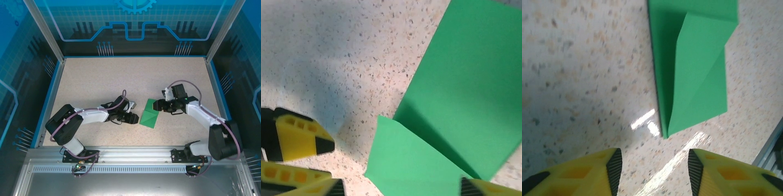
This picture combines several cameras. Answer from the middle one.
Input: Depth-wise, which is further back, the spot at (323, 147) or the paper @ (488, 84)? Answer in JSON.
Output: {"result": "spot at (323, 147)"}
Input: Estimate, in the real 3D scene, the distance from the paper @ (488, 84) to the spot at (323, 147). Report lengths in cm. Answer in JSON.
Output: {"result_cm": 17.5}
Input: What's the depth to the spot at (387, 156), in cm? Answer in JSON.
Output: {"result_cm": 18.7}
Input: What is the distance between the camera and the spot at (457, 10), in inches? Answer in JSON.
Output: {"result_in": 6.3}
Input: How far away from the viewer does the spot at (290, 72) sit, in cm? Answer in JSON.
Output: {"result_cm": 32.5}
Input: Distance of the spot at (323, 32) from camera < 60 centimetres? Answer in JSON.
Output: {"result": true}
